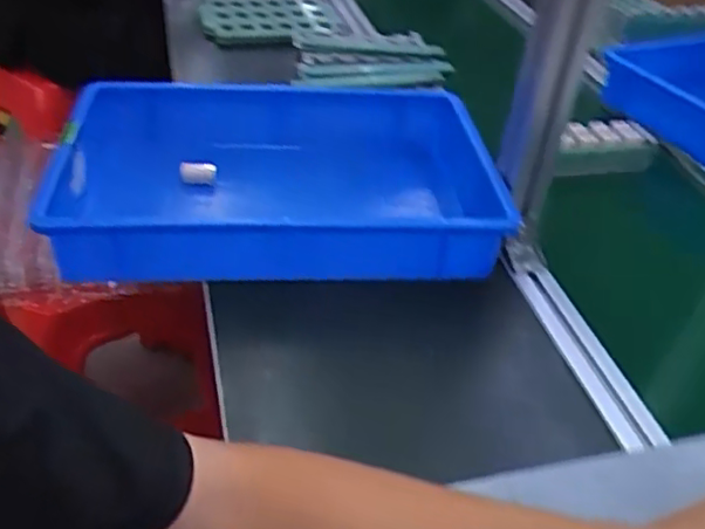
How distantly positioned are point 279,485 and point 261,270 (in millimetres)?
289

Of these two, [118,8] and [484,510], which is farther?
[118,8]

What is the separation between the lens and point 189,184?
821 mm

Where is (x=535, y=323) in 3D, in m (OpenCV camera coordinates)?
(0.173, 0.056, 0.682)

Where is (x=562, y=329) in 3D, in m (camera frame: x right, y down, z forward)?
(0.197, 0.061, 0.677)

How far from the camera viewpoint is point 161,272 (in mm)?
657

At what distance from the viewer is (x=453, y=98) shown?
34.60 inches

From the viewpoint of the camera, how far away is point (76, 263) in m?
0.648

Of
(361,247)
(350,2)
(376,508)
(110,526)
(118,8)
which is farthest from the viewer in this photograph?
(118,8)

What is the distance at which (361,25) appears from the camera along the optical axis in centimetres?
125.0

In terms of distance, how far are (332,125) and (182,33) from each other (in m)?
0.500

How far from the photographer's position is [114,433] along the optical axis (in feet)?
1.105

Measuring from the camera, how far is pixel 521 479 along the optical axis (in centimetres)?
50.3

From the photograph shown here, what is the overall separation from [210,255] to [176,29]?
76.0cm

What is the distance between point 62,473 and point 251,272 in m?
0.354

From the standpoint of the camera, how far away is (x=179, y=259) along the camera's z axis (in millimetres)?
645

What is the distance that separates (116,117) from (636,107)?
0.744 metres

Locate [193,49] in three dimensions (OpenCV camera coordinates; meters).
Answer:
(-0.266, -0.360, 1.209)

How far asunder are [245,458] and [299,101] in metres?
0.558

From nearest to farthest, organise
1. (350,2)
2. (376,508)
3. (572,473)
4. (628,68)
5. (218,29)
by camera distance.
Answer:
(376,508) → (572,473) → (628,68) → (218,29) → (350,2)

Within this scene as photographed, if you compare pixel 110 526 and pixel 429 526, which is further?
pixel 429 526

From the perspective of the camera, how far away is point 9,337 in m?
0.325

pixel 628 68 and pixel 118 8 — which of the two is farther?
pixel 118 8
